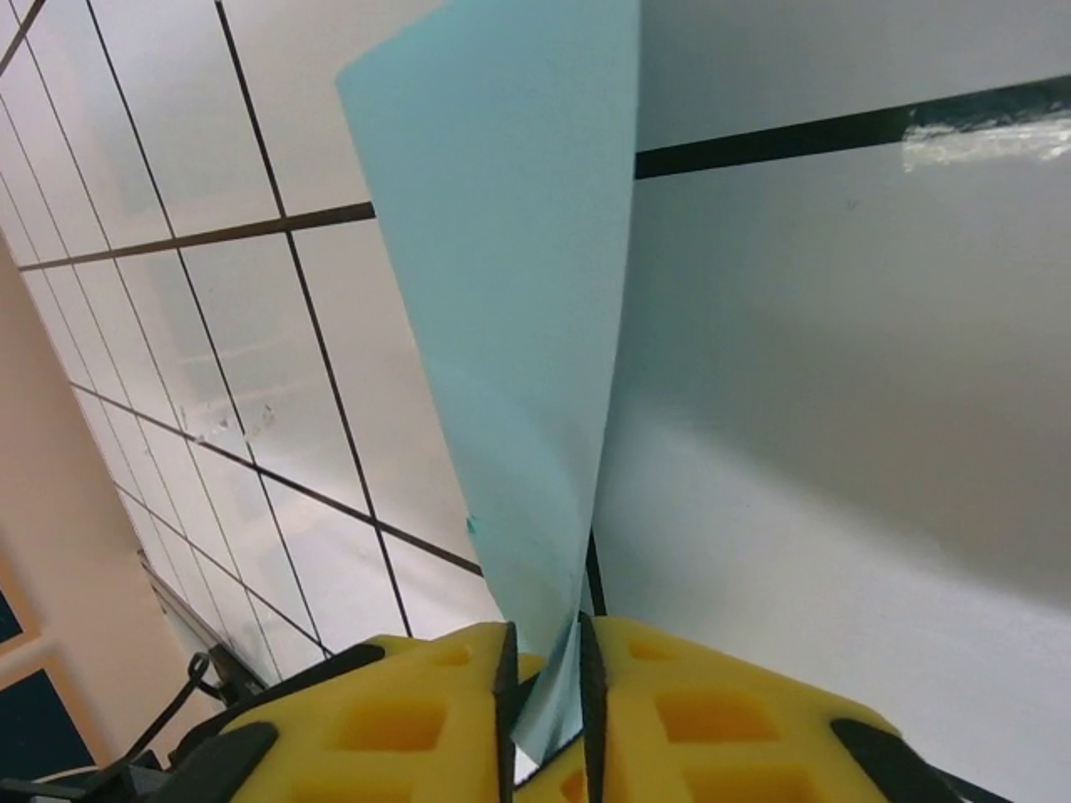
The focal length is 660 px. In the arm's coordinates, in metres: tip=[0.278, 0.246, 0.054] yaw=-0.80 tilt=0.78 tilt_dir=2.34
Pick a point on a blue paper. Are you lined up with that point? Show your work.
Blue paper: pixel (492, 116)
Where the gripper would land if lowered straight down: (712, 520)
Error right in the picture ≈ -0.050 m
Error up in the picture ≈ 0.066 m
Picture right, in the arm's axes = (cos(yaw), sin(yaw)) = (cos(-0.80), sin(-0.80)) = (0.697, -0.717)
Picture up, in the arm's axes = (-sin(yaw), cos(yaw)) = (0.717, 0.697)
Move = error right * picture right + error up * picture up = -0.050 * (0.697, -0.717) + 0.066 * (0.717, 0.697) = (0.012, 0.082) m
Target = tip + move = (0.278, 0.246) + (0.012, 0.082) = (0.290, 0.328) m
Distance to move = sqrt(0.012^2 + 0.082^2) = 0.083 m
Lined up (within 0.02 m)? 0.083 >= 0.02, so no
